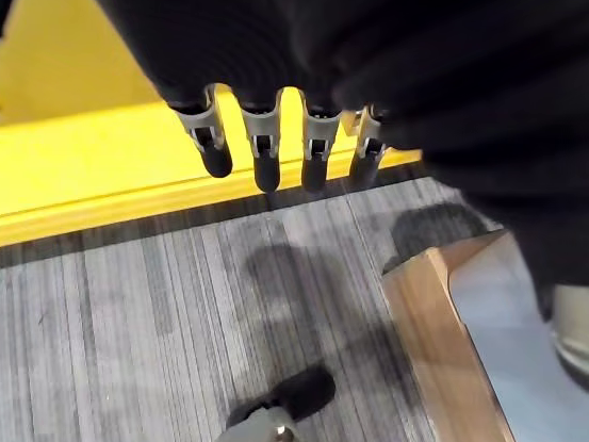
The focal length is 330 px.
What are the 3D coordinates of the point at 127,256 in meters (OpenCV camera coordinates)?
(-0.307, 0.066, 0.606)

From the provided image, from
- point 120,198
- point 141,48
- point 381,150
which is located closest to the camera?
point 141,48

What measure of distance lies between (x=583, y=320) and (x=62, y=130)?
1.760 ft

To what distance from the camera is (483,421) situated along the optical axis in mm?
419

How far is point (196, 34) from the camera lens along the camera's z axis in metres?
0.074

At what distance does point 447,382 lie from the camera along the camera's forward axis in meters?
0.485

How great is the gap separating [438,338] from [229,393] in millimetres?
346

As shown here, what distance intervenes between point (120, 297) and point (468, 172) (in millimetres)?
634

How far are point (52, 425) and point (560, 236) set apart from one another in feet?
2.332

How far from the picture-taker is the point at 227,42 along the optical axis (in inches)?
2.99

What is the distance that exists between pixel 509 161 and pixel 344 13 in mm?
38

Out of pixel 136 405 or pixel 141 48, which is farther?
pixel 136 405

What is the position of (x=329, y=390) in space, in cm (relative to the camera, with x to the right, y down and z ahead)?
(5.8, 27.9, 52.5)

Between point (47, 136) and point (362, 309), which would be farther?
point (362, 309)

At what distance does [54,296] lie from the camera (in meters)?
0.576

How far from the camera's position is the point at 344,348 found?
565 mm

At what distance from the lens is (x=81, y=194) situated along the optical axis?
1.358 ft

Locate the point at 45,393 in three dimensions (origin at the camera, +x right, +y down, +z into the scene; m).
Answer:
(-0.413, 0.287, 0.526)

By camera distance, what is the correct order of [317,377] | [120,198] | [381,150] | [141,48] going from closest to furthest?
[141,48]
[381,150]
[120,198]
[317,377]

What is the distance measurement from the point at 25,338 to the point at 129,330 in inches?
6.92

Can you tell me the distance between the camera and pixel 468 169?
0.068m

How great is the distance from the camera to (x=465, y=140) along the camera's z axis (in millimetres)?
65
